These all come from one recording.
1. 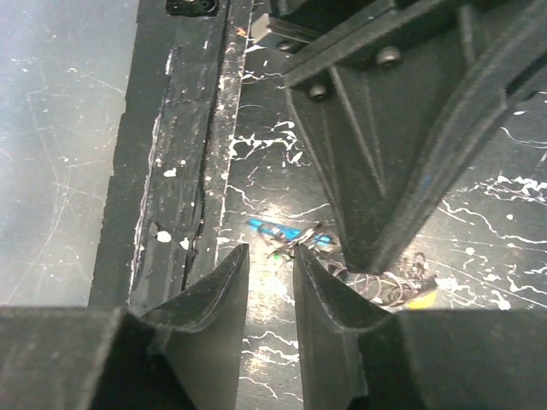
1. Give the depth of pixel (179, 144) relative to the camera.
40.7 cm
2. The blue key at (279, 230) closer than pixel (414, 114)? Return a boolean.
false
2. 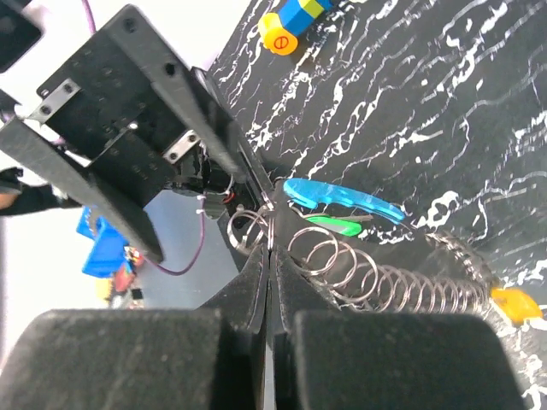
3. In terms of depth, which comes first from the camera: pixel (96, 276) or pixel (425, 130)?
pixel (425, 130)
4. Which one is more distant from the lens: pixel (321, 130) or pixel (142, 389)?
pixel (321, 130)
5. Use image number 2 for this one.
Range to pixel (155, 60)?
20.0 cm
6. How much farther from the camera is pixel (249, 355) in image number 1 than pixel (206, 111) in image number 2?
13.4 cm
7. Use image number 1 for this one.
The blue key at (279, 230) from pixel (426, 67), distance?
27.6 cm
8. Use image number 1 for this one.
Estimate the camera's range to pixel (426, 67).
9.9 cm
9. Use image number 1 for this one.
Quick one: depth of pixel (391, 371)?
3.8 cm
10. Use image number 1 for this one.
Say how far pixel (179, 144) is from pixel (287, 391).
30.2 cm
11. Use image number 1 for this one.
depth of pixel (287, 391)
34.2 cm
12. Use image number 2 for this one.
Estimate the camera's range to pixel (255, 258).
12.4 cm
